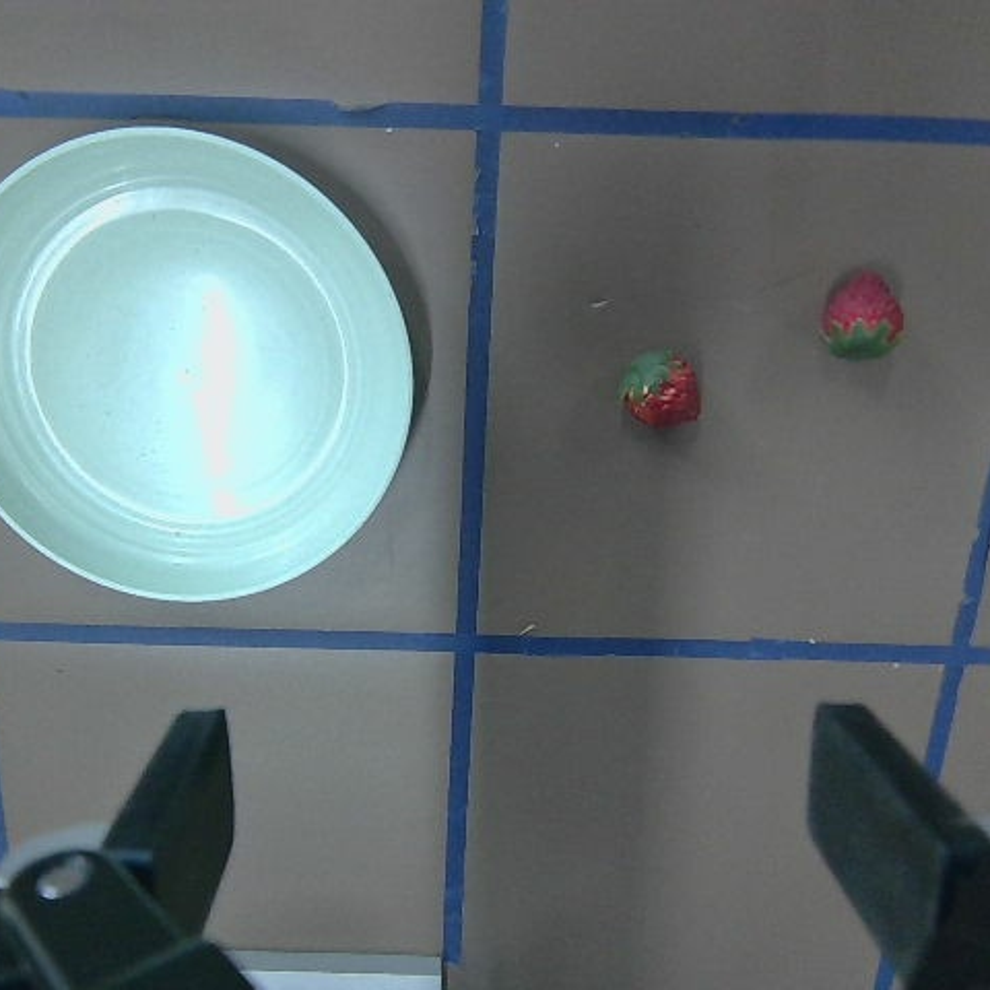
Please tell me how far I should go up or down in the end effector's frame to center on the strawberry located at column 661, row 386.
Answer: 31 mm up
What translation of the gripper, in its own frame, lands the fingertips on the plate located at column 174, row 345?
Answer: 136 mm left, 47 mm up, 269 mm forward
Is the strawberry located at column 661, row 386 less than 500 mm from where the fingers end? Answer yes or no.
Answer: yes
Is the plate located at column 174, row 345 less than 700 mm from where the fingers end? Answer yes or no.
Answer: yes
